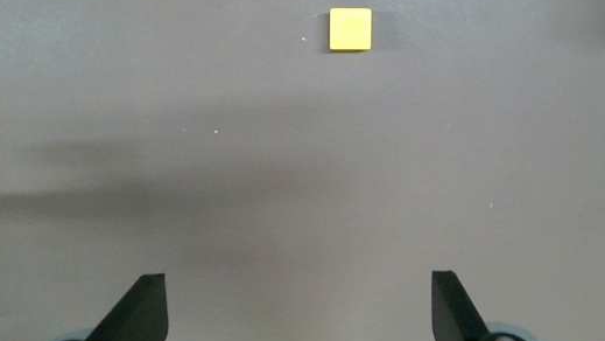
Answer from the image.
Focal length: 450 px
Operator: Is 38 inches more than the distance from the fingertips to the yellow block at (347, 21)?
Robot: Yes
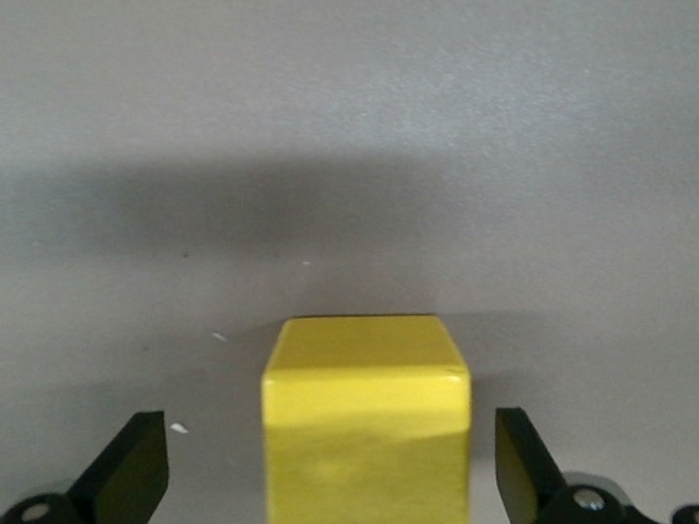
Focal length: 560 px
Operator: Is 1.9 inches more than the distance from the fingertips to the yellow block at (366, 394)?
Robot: Yes
